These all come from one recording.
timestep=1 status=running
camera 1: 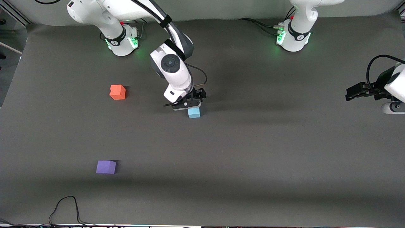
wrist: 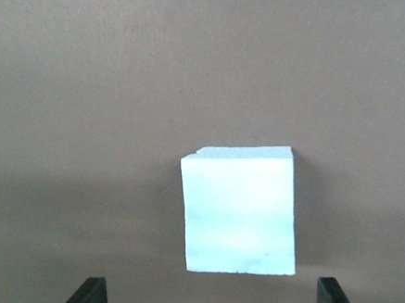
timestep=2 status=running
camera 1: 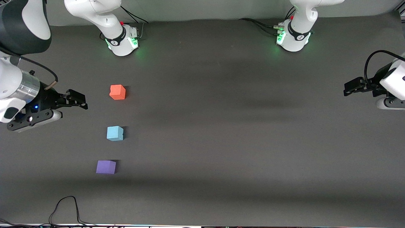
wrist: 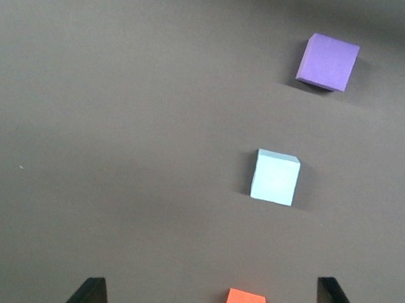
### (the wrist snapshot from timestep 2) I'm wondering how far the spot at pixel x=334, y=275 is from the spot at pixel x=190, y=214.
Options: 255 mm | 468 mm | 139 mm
255 mm

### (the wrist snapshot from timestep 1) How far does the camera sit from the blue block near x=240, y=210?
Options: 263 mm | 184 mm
184 mm

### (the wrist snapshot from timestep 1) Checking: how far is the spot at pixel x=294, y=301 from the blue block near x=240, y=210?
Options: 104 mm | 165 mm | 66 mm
104 mm

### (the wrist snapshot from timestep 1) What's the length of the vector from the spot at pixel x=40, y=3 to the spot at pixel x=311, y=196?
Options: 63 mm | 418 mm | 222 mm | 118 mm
222 mm

